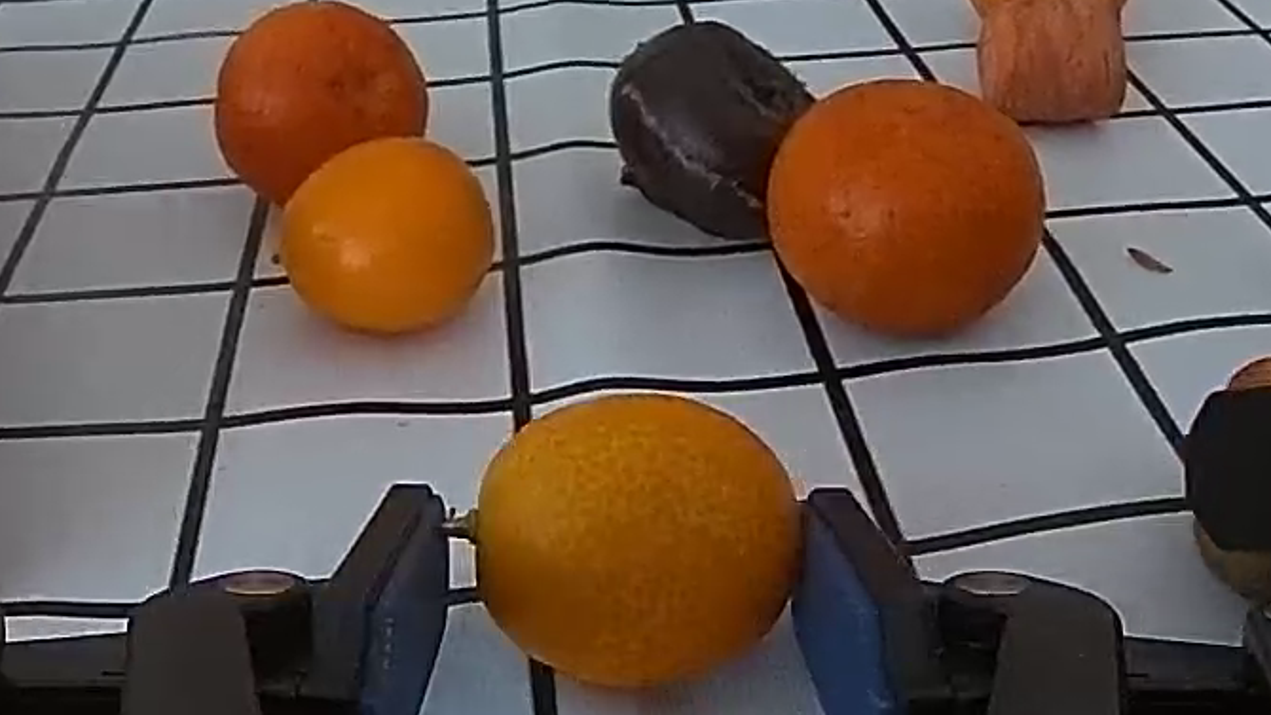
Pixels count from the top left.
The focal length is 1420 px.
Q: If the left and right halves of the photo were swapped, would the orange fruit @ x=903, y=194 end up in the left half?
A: yes
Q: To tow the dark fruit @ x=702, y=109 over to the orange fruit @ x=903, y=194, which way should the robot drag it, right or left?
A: right
